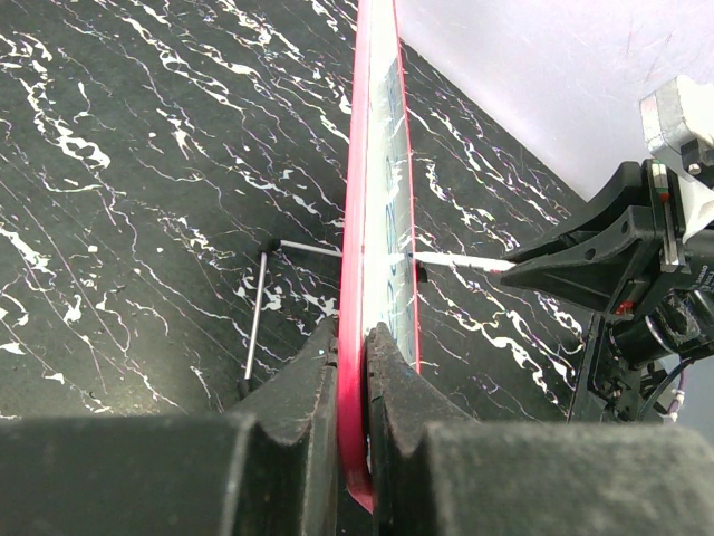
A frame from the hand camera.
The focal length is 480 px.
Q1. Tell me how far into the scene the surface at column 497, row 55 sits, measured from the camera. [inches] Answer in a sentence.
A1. Looking through the camera, the surface at column 497, row 55 is about 29.3 inches away.

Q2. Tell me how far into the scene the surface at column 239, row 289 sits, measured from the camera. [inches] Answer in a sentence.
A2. Looking through the camera, the surface at column 239, row 289 is about 16.1 inches away.

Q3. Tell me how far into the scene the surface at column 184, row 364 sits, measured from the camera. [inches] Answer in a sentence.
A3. Looking through the camera, the surface at column 184, row 364 is about 14.0 inches away.

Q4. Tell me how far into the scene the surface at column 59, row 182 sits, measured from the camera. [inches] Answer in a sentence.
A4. Looking through the camera, the surface at column 59, row 182 is about 15.1 inches away.

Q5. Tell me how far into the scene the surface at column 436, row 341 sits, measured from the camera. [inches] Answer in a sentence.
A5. Looking through the camera, the surface at column 436, row 341 is about 18.9 inches away.

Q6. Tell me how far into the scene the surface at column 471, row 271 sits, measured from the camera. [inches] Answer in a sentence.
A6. Looking through the camera, the surface at column 471, row 271 is about 21.9 inches away.

